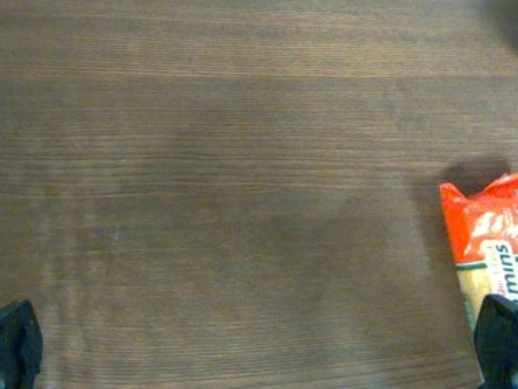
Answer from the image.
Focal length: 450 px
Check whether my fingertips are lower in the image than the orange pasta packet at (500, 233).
yes
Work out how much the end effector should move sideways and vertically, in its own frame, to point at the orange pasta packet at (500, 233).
7.1 inches to the right; 4.7 inches down
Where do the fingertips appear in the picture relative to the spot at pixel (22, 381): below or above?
above
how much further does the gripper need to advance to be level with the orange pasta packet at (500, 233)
8.1 inches
